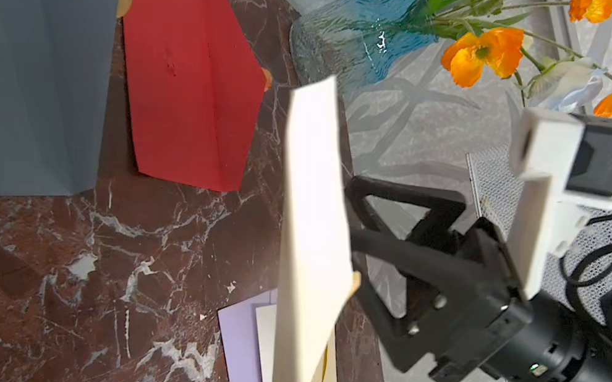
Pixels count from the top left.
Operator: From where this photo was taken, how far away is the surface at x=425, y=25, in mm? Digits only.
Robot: 603
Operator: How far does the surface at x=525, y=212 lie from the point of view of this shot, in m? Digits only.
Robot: 0.225
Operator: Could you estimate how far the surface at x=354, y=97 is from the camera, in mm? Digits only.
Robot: 909
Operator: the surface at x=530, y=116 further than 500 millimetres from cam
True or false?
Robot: False
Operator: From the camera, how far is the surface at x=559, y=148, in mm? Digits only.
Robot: 206
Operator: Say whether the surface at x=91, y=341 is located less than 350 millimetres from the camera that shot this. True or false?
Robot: True
